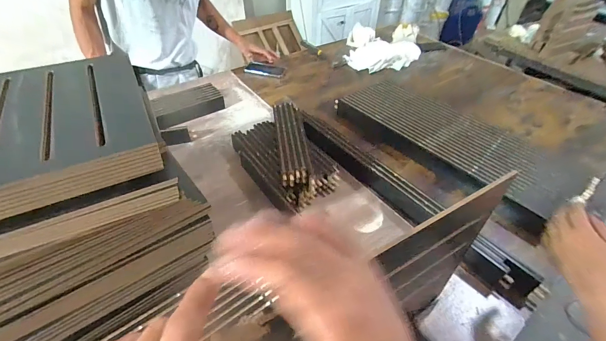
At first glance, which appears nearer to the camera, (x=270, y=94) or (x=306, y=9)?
(x=270, y=94)

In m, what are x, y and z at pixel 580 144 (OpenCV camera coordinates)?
(0.799, -0.073, 0.867)

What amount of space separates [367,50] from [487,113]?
0.568 m

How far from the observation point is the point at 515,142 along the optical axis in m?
0.816

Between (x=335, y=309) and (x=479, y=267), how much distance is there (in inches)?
21.72

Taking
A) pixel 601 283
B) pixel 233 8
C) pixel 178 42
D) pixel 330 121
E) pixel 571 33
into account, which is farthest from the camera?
pixel 233 8

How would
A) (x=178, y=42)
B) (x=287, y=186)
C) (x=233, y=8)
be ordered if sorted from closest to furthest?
1. (x=287, y=186)
2. (x=178, y=42)
3. (x=233, y=8)

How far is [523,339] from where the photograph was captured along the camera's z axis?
4.407ft

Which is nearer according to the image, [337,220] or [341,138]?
[337,220]

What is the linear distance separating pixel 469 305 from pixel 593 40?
213.9cm

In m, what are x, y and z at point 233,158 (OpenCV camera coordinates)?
(-0.197, -0.033, 0.854)

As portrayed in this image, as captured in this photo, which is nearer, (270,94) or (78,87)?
(78,87)

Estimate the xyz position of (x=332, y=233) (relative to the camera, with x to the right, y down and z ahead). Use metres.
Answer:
(0.068, 0.144, 0.695)

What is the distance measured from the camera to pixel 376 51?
4.326 ft

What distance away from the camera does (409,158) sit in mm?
858

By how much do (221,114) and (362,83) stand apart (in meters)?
0.548

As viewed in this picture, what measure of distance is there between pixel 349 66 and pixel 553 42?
138.7cm

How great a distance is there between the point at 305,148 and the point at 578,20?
2251 mm

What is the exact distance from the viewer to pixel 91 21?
39.34 inches

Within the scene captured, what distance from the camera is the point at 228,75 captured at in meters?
1.229

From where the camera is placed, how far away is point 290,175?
0.692 m

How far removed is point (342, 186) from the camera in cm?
76.8

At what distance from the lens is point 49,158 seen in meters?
0.354
